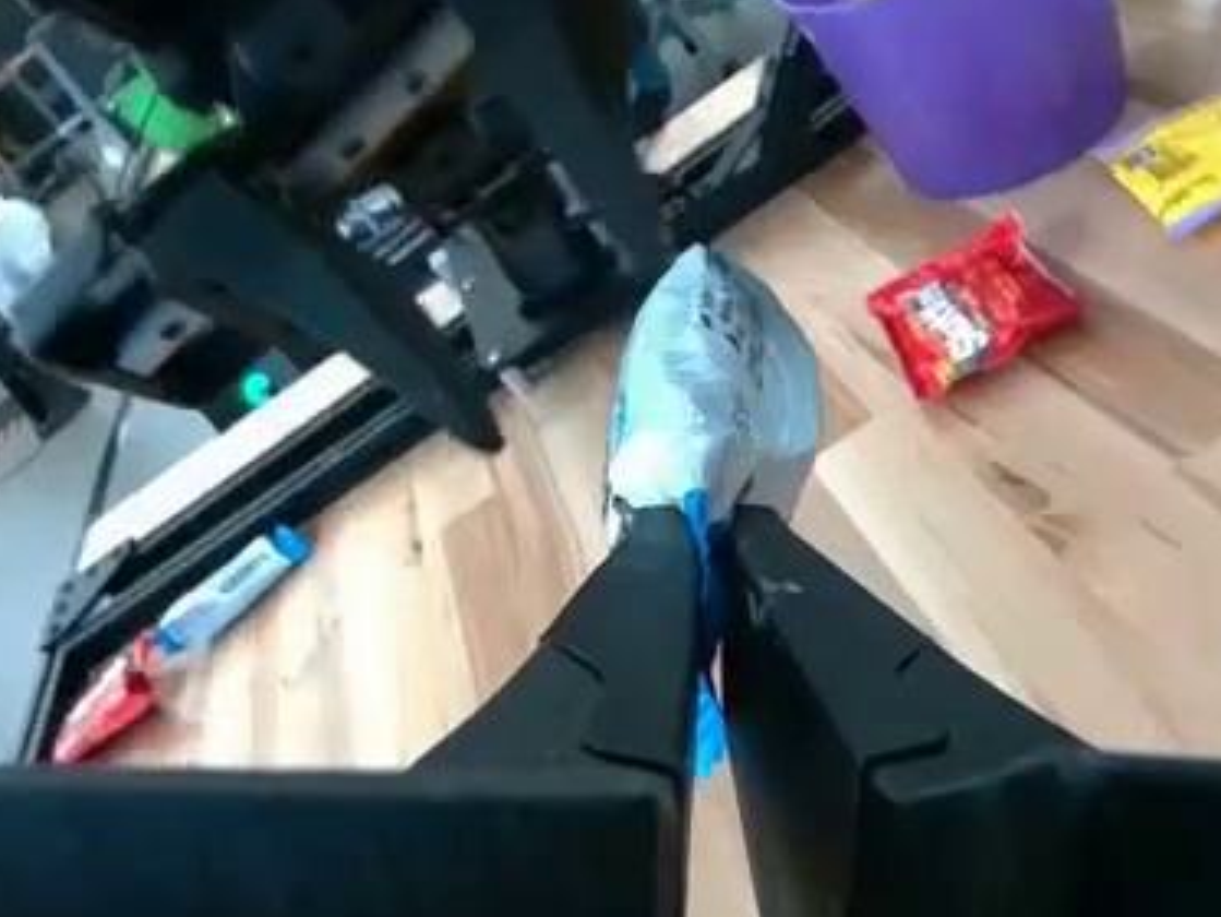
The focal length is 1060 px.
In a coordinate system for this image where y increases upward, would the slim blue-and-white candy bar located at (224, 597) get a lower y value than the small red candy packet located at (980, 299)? yes
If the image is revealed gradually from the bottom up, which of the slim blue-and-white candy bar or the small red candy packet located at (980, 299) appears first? the slim blue-and-white candy bar
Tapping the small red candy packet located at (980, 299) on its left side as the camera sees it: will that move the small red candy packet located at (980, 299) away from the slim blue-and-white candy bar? yes
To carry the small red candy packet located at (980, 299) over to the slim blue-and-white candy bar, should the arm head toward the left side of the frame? yes
